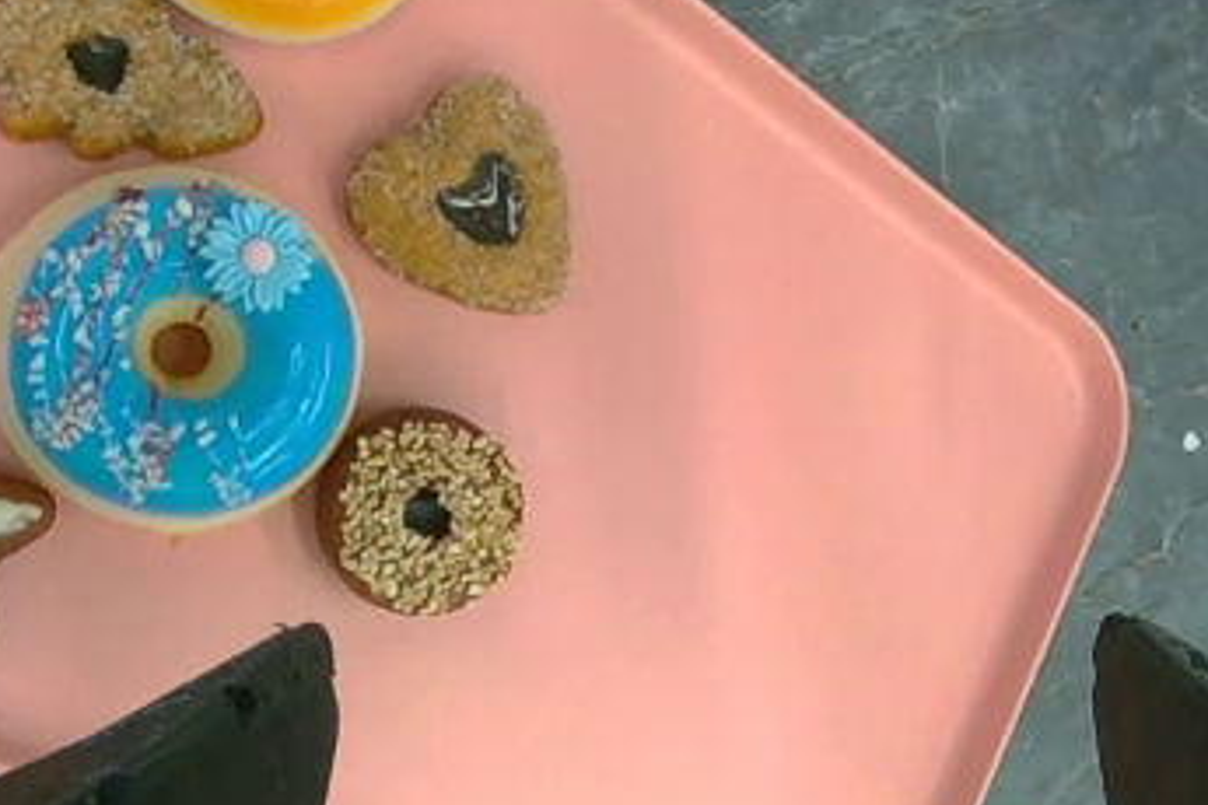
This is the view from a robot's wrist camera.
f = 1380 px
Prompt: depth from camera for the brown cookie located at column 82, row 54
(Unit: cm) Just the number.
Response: 26.2

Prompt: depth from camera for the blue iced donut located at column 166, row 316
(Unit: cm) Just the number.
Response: 25.3

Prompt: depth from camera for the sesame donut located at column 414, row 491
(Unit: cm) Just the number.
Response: 29.0

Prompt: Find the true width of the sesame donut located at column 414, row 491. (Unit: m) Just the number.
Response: 0.043

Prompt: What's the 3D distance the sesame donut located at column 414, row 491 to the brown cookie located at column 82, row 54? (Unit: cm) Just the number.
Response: 10.6

